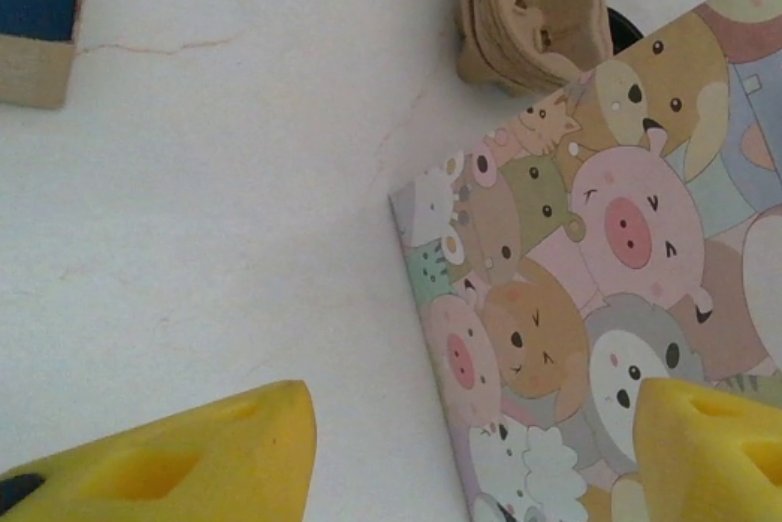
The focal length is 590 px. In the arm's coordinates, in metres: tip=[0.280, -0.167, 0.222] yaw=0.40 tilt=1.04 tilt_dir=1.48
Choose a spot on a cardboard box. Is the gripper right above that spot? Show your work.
Cardboard box: at (30, 56)
Spot straight below the gripper: (164, 436)
Gap right in the image ≈ -0.080 m
Gap up in the image ≈ 0.126 m
Image right, in the arm's axes = (cos(yaw), sin(yaw)) = (cos(0.40), sin(0.40)) = (0.921, 0.389)
Image up, in the arm's axes = (-sin(yaw), cos(yaw)) = (-0.389, 0.921)
Move = gap right * image right + gap up * image up = -0.080 * (0.921, 0.389) + 0.126 * (-0.389, 0.921) = (-0.123, 0.085) m
Goal = tip + move = (0.280, -0.167) + (-0.123, 0.085) = (0.157, -0.082) m
Distance to move = sqrt((-0.123)^2 + 0.085^2) = 0.150 m
Lined up (within 0.02 m)? 0.150 >= 0.02, so no
